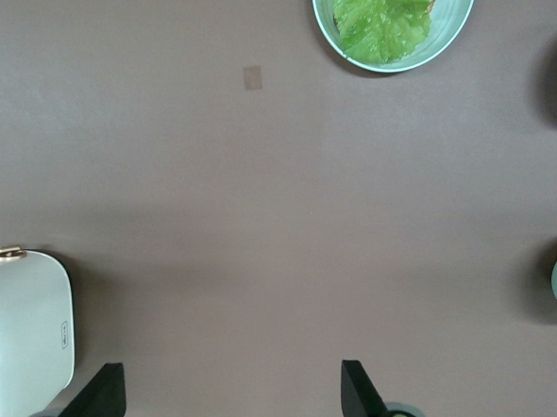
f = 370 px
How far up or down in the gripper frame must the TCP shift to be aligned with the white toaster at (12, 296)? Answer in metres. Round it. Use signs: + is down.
0.04
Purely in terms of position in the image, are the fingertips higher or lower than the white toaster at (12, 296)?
lower
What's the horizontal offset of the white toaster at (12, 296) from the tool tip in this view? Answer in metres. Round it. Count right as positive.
-0.29
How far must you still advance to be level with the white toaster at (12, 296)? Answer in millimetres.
269
